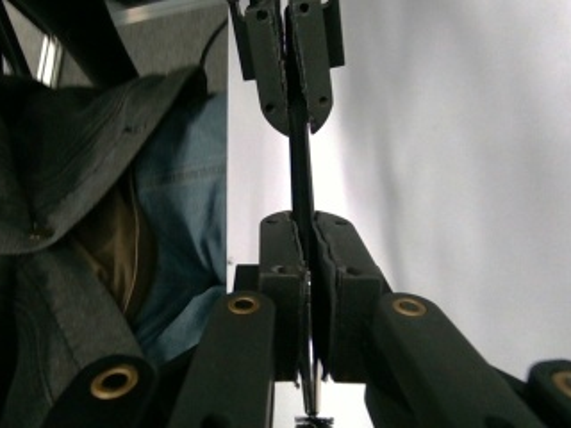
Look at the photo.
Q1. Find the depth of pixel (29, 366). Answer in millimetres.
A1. It's roughly 236 millimetres from the lens.

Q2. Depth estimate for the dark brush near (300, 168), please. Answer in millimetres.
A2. Around 102 millimetres.

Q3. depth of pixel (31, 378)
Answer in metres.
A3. 0.234 metres or so.

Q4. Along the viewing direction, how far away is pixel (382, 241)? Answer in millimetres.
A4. Estimated at 175 millimetres.

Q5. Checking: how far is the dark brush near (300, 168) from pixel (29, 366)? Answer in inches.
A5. approx 9.5 inches

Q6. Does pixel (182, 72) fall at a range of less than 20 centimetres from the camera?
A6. No

